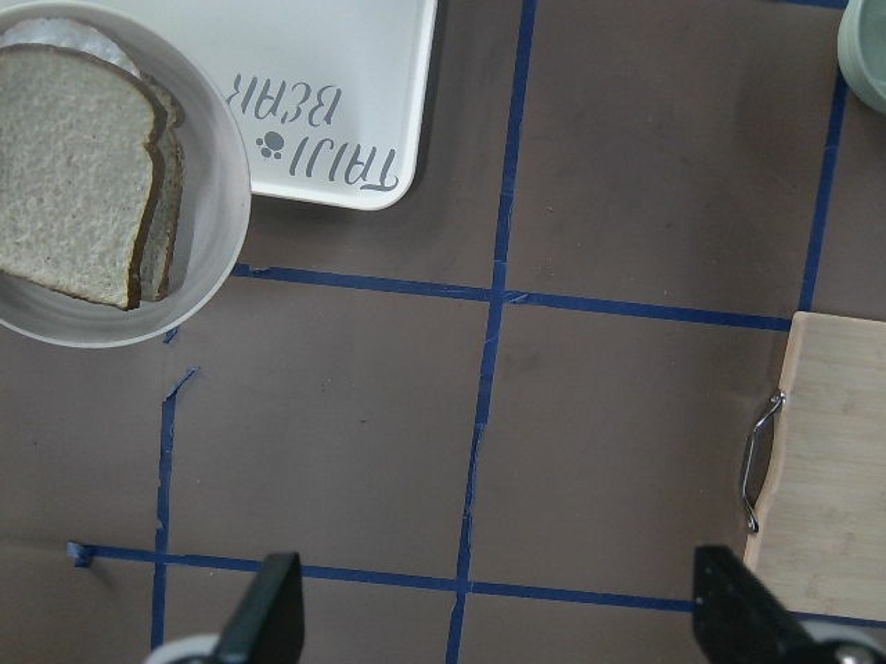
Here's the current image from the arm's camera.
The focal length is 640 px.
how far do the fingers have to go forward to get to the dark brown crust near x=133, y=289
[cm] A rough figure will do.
Approximately 19cm.
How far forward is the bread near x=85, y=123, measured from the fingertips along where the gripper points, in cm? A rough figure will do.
About 19cm.
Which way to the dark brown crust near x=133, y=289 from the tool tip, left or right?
Looks like left.
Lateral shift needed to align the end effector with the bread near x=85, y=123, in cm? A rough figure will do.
About 20cm to the left.
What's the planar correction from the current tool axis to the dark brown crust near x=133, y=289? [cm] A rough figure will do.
Move 18cm to the left and 6cm up.
